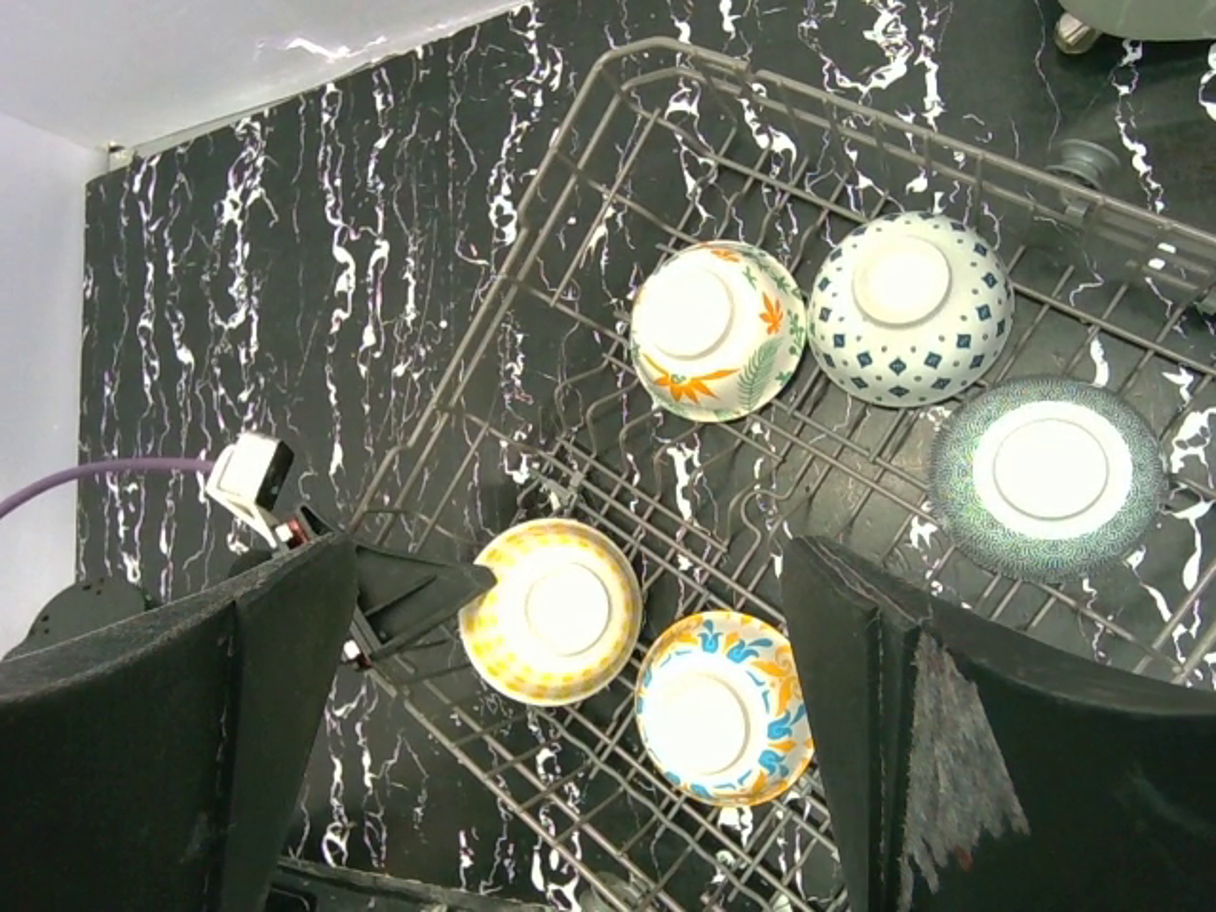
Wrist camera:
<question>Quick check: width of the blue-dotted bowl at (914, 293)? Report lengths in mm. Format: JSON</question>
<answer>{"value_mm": 109}</answer>
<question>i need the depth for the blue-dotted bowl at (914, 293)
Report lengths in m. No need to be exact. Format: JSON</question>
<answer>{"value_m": 0.40}</answer>
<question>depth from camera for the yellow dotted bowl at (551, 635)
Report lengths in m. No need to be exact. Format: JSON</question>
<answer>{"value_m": 0.47}</answer>
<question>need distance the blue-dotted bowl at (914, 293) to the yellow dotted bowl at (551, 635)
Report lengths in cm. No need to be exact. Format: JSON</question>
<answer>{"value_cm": 29}</answer>
